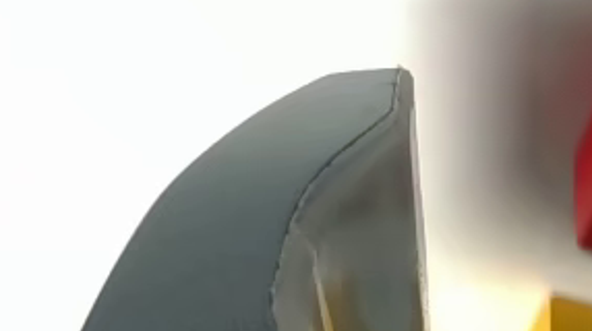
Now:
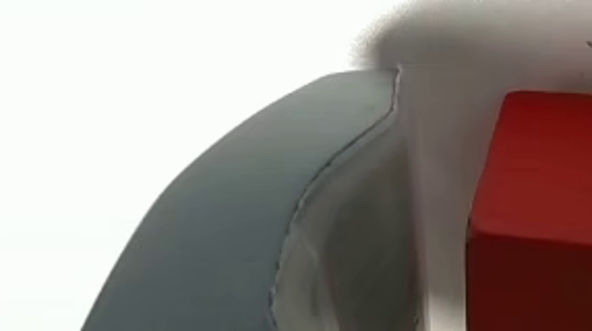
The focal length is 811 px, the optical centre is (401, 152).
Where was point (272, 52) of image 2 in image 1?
out of view
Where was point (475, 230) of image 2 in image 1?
out of view
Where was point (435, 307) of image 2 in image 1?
[500, 182]
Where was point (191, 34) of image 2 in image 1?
out of view
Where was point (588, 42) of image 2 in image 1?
out of view
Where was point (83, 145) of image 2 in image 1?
out of view
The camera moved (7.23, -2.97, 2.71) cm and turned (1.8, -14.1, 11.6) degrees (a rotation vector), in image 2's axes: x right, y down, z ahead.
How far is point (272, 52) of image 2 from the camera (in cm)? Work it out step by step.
In image 1: out of view, so can't triangulate
Depth by eye ≈ 15.1 cm
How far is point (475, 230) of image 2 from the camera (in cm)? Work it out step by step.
In image 1: out of view, so can't triangulate
Depth by eye ≈ 11.1 cm
